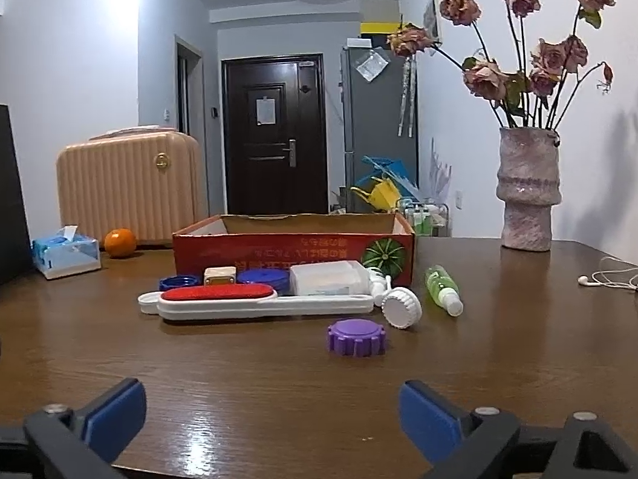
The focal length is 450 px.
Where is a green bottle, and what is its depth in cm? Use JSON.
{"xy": [439, 283], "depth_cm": 50.1}
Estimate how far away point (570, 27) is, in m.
0.788
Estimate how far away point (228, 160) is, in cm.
517.5
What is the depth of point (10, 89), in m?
3.014
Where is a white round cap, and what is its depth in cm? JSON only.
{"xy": [399, 307], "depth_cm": 43.2}
